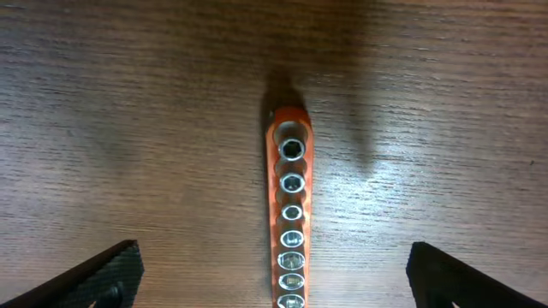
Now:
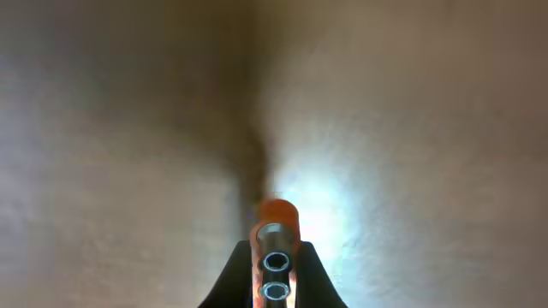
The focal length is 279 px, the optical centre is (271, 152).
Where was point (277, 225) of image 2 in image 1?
moved
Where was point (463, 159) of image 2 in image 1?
out of view
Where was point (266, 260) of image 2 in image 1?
on the gripper
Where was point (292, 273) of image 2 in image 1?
on the gripper
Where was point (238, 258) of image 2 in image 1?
on the gripper
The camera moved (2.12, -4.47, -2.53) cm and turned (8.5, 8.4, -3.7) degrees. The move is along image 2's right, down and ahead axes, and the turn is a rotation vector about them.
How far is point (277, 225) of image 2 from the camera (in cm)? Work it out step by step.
Match in image 1: it moved, so can't triangulate
Depth ≈ 8.3 cm
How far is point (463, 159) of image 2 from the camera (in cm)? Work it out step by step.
Match in image 1: out of view, so can't triangulate
Depth ≈ 12.4 cm
